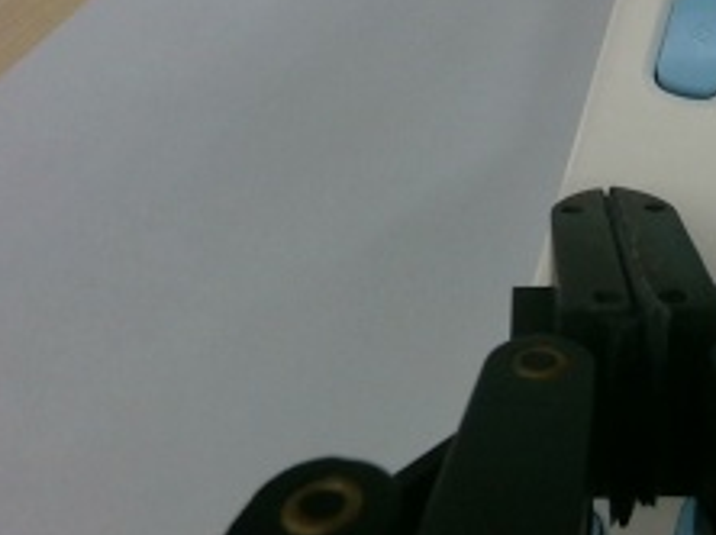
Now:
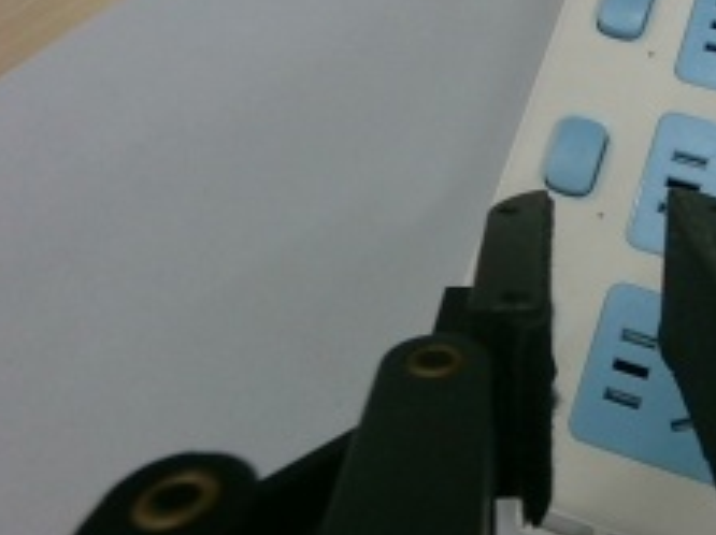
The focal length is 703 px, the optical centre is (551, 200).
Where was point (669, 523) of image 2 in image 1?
out of view
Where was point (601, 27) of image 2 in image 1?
[660, 81]
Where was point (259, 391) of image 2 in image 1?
out of view
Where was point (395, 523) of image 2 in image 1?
on the gripper
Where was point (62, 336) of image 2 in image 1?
[20, 480]
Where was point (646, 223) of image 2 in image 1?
out of view
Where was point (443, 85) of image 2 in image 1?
[452, 140]
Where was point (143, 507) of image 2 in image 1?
on the gripper
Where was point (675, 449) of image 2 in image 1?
out of view
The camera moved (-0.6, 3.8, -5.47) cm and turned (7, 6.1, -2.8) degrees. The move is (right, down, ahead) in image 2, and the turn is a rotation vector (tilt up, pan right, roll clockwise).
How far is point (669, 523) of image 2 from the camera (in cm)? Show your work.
Same point in image 1: out of view, so can't triangulate
Estimated depth ≈ 13.8 cm
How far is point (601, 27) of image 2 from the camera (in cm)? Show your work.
Same point in image 1: (660, 81)
Lens distortion: small
Corrected for the turn = (660, 81) rotated by (-7, -6.1, 2.8) degrees = (587, 172)
Shift in y = 172 - 27 = 145 px
Pixels from centre = 172 - 200 = -28 px
Depth = (focal length × move down - pixels from centre × move ahead) / shift = (703 × 3.8 - (-28) × (-5.47)) / 145 = (2671.4 - 153.16) / 145 = 2518.24 / 145 = 17.4 cm
